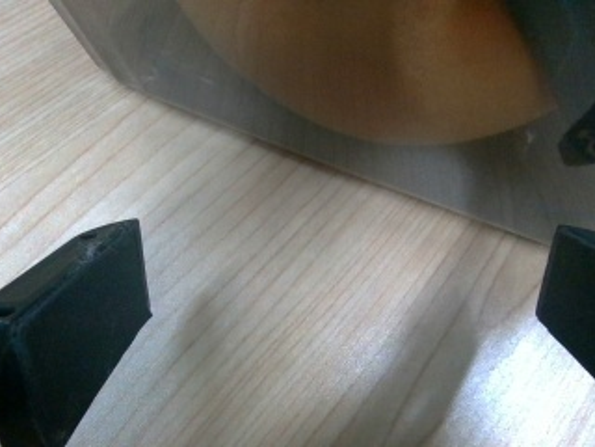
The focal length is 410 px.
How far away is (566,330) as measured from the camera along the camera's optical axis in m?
0.082

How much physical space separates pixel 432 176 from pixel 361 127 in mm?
28

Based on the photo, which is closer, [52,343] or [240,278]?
[52,343]

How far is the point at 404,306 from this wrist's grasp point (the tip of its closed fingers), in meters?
0.025

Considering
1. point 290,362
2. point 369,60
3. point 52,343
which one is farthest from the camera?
point 290,362

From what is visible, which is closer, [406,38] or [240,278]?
[406,38]

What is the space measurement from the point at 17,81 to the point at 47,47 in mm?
17

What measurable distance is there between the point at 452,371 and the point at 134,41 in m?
0.128

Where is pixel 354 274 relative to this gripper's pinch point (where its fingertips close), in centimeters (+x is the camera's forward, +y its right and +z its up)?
(0.6, 0.5, -0.8)

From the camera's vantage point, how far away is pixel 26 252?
0.117 m

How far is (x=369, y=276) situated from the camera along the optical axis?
119mm

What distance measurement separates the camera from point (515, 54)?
0.250 feet

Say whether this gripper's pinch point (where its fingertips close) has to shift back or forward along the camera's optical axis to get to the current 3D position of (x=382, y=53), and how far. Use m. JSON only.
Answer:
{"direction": "back", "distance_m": 0.027}

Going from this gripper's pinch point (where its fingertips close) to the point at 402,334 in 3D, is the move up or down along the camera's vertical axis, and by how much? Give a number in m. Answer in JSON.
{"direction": "down", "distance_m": 0.024}

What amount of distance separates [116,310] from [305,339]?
5.3 cm

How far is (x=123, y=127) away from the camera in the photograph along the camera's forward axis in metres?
0.134

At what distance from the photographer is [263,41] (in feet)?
0.314

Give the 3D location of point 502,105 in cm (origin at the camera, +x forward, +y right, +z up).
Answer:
(7.9, 4.1, 2.3)

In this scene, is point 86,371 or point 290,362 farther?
point 290,362

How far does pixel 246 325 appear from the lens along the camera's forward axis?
0.369 feet

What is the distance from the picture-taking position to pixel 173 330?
111 millimetres

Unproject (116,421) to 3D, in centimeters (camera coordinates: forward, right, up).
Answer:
(10.3, -4.6, -5.0)

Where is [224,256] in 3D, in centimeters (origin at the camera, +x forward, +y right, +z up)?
(11.9, -2.2, -1.0)

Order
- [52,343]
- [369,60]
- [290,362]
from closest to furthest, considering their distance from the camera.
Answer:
[52,343], [369,60], [290,362]

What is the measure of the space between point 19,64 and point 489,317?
0.176m

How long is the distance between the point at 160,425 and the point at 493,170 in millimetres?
109

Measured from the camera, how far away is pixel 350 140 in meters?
0.116
